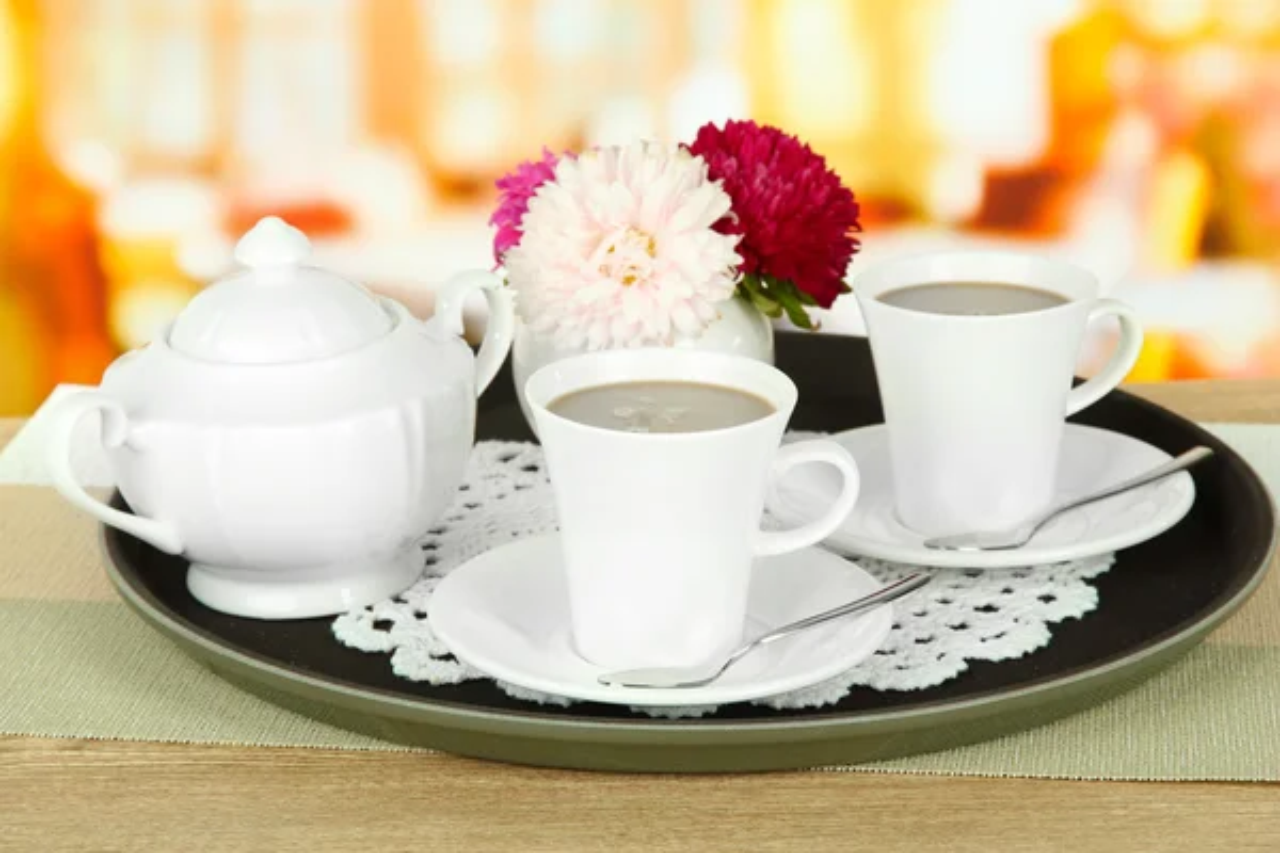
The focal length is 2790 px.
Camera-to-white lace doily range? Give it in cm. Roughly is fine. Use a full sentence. In this image, the depth of the white lace doily is roughly 88 cm.
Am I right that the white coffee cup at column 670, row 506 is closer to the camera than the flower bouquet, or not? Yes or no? Yes
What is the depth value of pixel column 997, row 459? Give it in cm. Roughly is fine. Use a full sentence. From the lens, pixel column 997, row 459 is about 96 cm away.
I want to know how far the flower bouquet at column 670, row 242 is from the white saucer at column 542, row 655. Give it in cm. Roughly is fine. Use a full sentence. The white saucer at column 542, row 655 lies at a distance from the flower bouquet at column 670, row 242 of about 20 cm.
